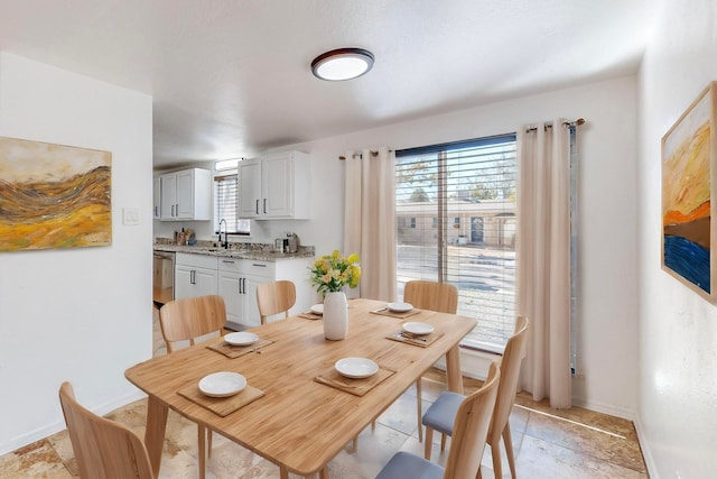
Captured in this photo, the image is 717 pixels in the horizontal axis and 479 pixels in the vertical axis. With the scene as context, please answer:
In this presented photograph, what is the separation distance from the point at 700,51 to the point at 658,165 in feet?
2.39

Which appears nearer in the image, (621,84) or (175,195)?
(621,84)

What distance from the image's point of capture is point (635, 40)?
6.12 feet

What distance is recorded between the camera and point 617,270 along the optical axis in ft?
7.73

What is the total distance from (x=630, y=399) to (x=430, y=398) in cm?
134

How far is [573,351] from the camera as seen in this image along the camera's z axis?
2.48m

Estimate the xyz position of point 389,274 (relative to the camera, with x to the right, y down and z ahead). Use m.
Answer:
(0.30, 0.34, 3.31)

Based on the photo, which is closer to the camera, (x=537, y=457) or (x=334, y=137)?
(x=537, y=457)

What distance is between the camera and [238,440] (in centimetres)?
90

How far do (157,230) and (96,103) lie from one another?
14.8 ft

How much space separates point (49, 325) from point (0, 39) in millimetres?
1654

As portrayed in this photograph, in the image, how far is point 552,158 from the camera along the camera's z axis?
8.15 feet

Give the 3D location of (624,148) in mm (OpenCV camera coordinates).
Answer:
(1813, -618, 2324)

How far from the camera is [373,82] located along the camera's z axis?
2.39 meters

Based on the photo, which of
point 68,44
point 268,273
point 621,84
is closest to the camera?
point 68,44

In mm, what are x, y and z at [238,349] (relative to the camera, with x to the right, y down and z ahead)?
(-542, 494, 1536)

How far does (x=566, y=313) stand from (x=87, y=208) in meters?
3.40

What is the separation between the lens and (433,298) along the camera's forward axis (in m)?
2.51

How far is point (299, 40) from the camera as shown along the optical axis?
6.07ft

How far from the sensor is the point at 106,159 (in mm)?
2393

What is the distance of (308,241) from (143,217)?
1830mm

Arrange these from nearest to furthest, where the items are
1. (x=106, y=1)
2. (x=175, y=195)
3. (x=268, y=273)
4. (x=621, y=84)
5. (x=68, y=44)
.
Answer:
(x=106, y=1) < (x=68, y=44) < (x=621, y=84) < (x=268, y=273) < (x=175, y=195)

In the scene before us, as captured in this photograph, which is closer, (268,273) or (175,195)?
(268,273)
